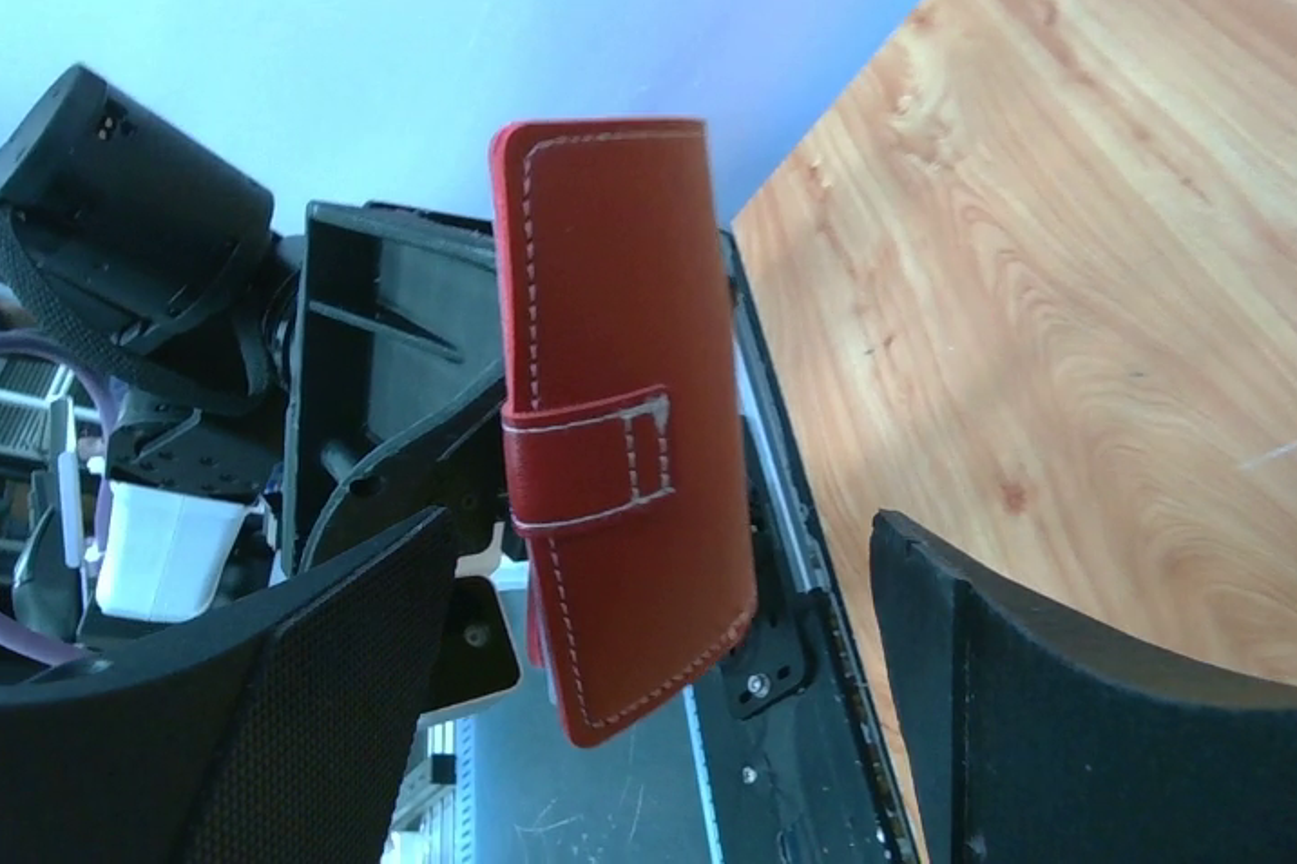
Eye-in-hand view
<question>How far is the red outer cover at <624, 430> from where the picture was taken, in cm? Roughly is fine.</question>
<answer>Somewhere near 13 cm.</answer>
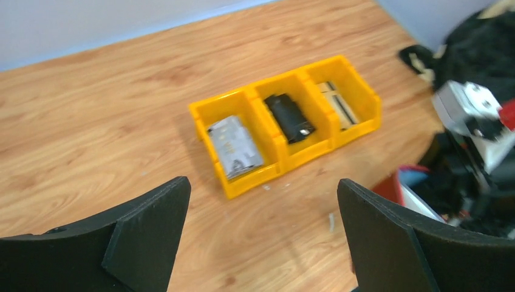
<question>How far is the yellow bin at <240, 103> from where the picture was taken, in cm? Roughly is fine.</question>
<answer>Somewhere near 53 cm.</answer>
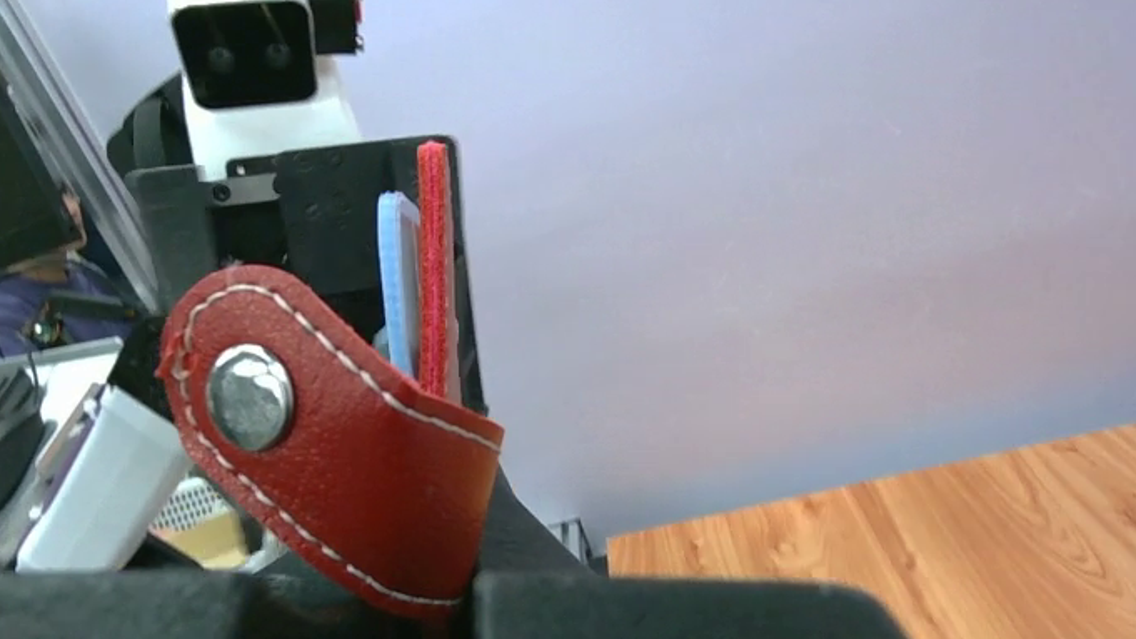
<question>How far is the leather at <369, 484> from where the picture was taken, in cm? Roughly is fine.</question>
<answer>Somewhere near 7 cm.</answer>
